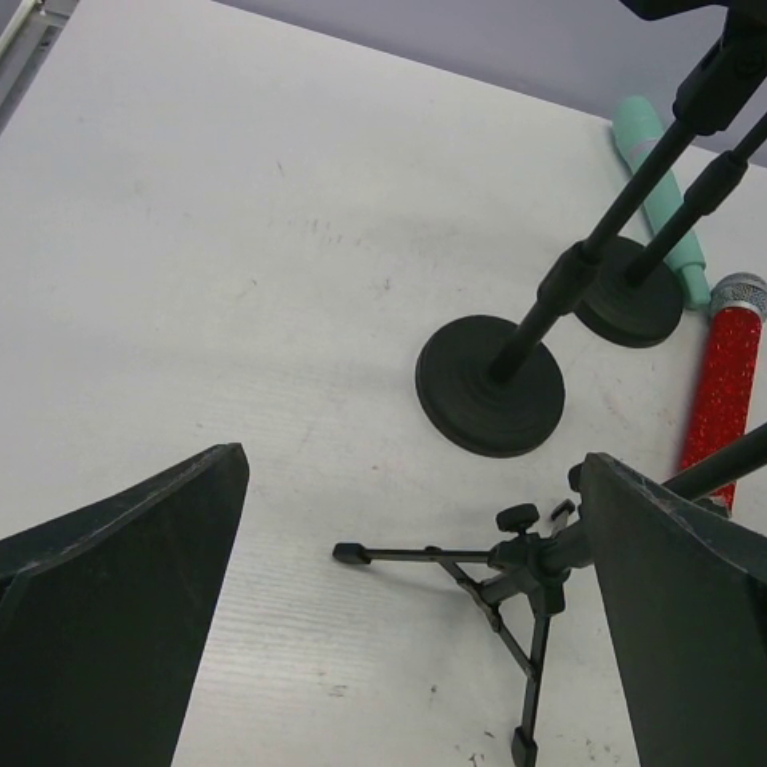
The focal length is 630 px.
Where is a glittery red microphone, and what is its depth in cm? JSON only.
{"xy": [742, 296], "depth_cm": 51.4}
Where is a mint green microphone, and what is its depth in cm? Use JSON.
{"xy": [638, 128], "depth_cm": 60.2}
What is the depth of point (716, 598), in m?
0.08
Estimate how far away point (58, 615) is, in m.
0.08
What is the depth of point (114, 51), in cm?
50.8
